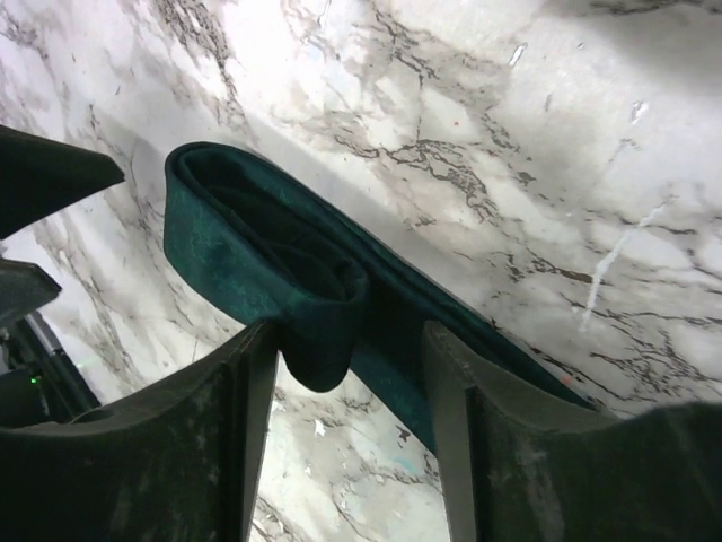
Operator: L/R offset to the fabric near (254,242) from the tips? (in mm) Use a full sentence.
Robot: The lateral offset of the fabric near (254,242) from the gripper fingertips is 31mm to the left.
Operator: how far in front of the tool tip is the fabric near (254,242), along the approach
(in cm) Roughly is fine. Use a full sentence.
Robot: Moving straight along its axis, the tool tip reaches the level of the fabric near (254,242) after 2cm.
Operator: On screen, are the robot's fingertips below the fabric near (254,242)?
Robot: Yes.
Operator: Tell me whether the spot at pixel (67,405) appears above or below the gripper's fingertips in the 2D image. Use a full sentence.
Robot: The spot at pixel (67,405) appears below the gripper's fingertips in the 2D image.
